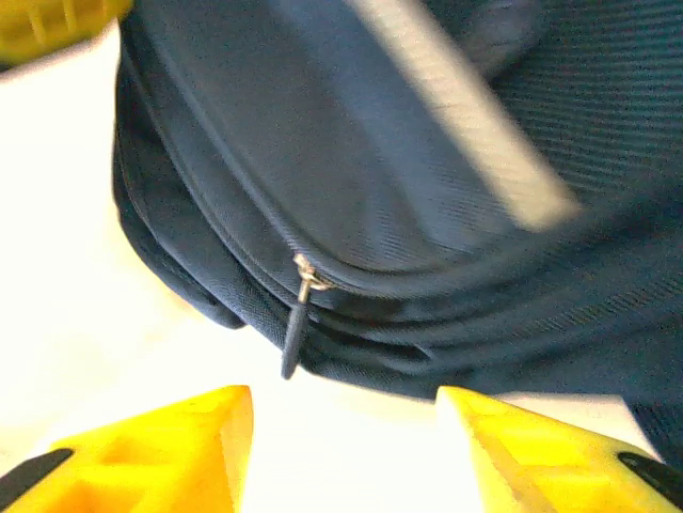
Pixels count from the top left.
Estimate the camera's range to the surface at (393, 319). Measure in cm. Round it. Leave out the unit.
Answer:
14
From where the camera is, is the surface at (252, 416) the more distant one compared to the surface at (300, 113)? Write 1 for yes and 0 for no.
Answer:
0
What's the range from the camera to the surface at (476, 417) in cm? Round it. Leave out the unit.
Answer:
8
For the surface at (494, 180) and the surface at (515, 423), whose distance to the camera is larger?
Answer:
surface at (494, 180)
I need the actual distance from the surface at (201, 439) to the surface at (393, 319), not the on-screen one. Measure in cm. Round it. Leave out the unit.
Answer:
8
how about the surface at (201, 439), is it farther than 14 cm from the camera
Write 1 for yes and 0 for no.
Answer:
0
